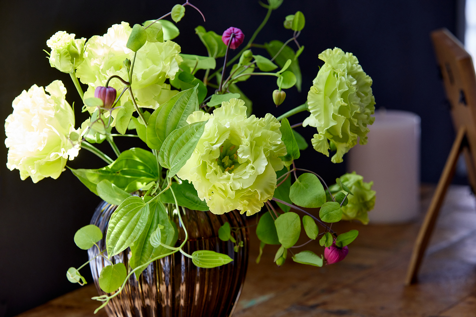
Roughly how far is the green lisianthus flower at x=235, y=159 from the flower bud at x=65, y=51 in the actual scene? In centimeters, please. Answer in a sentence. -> A straight line from the green lisianthus flower at x=235, y=159 to the flower bud at x=65, y=51 would be 15.2 cm long.
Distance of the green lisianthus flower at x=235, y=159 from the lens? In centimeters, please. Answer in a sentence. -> The camera is separated from the green lisianthus flower at x=235, y=159 by 53.2 cm.
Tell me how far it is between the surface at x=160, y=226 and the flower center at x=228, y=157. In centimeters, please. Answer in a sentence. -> Measured point to point, the surface at x=160, y=226 and the flower center at x=228, y=157 are 7.6 cm apart.
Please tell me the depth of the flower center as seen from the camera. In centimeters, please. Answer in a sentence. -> The distance between the lens and the flower center is 53.3 cm.
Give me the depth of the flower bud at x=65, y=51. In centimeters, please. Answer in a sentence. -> From where the picture was taken, the flower bud at x=65, y=51 is about 53.0 cm away.
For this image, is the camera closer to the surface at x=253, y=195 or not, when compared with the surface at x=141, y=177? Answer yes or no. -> yes
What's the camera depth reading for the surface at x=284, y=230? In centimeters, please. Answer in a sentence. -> The camera is separated from the surface at x=284, y=230 by 58.1 cm.
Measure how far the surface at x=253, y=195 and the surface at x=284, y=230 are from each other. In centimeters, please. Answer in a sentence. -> Going straight from the surface at x=253, y=195 to the surface at x=284, y=230 covers 7.6 cm.
